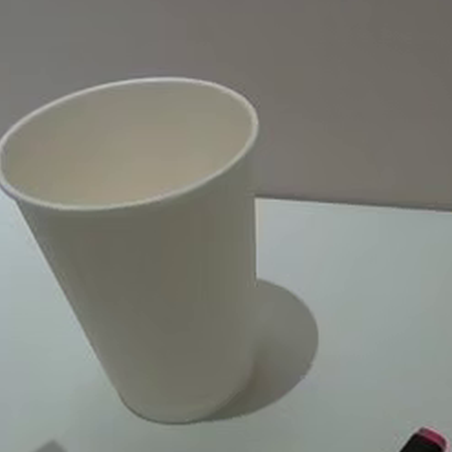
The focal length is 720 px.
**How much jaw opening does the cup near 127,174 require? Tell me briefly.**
Best guess: 7.4 cm.

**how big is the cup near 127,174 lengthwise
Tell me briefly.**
Looks like 12.5 cm.

